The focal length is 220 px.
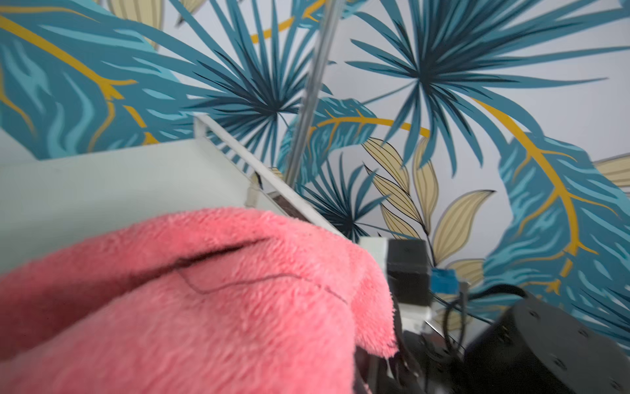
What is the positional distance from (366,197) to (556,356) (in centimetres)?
53.8

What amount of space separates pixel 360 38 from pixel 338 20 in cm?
7.4

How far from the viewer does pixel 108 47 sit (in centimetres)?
28.7

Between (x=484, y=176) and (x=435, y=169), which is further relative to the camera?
(x=435, y=169)

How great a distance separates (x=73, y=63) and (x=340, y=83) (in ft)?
1.64

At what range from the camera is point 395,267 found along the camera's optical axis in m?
0.14

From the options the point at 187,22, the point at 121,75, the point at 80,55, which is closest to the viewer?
the point at 80,55

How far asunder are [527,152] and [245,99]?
57.0 cm

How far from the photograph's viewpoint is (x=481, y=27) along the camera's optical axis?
39.2 cm

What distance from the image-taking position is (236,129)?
20.47 inches

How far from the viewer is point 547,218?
0.42 meters

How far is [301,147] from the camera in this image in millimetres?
725

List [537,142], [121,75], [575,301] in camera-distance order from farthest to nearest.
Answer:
[575,301] > [537,142] > [121,75]

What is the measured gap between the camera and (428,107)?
0.48 m

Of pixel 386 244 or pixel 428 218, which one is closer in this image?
pixel 386 244

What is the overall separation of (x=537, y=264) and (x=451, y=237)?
15.5 cm

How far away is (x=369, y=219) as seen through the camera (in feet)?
2.19

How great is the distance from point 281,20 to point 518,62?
1.464 ft

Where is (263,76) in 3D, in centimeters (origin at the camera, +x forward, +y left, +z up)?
(50.2, 11.5, 25.5)

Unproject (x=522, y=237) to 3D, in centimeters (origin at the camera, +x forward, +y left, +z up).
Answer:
(45.1, -42.7, -7.9)

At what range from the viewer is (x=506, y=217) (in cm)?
45.7

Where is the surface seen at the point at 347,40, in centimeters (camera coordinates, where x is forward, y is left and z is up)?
(54.2, -8.2, 35.9)
